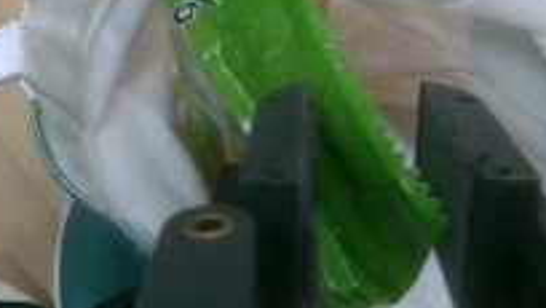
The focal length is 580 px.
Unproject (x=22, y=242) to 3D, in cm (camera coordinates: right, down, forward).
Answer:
(-11.1, 3.9, 27.3)

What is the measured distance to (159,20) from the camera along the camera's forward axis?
0.23 meters

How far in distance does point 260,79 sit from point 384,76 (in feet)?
0.51

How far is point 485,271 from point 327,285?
0.03 m

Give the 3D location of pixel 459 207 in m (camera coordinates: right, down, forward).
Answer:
(0.026, 0.007, 0.080)

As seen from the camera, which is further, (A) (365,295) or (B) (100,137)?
(B) (100,137)

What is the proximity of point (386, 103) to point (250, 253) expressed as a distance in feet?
0.74

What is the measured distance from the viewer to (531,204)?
0.237 feet

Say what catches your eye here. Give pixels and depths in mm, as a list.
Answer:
- green packet (268, 14): 121 mm

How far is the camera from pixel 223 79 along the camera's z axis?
0.445ft

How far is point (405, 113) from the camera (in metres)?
0.28

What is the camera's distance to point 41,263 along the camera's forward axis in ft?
0.87

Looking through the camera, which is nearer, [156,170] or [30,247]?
[156,170]

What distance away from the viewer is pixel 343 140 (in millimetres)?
99

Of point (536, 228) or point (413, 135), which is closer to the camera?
point (536, 228)

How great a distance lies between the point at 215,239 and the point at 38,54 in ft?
0.44

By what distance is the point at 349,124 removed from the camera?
0.321 ft

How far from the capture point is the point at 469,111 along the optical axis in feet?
0.30
